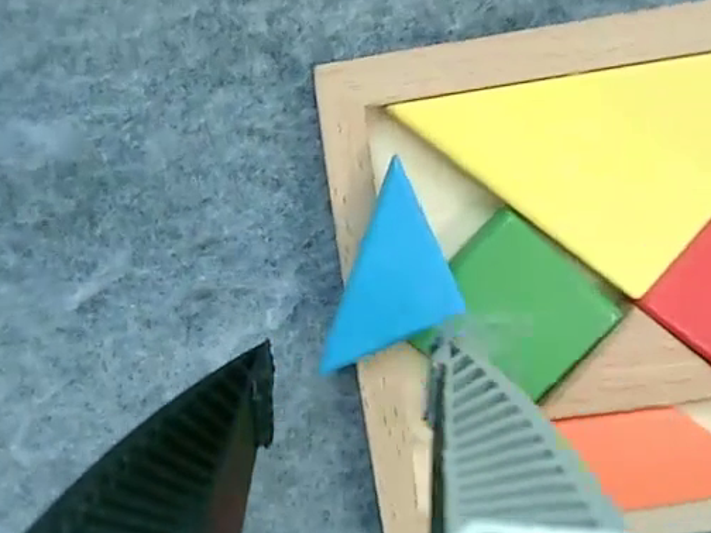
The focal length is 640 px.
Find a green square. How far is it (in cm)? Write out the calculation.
Position in the image: (526, 303)
Edges: (469, 240), (584, 356)
Size in pixels = √((584 − 469)² + (356 − 240)²) = 163 px
True size ≈ 3.6 cm
Depth = focal length × true size ÷ size in pixels = 640 × 3.6 ÷ 163 = 14.1 cm
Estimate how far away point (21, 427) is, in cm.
15.6
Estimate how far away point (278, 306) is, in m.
0.148
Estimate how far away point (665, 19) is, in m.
0.125
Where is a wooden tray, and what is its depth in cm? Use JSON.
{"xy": [343, 144], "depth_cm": 13.2}
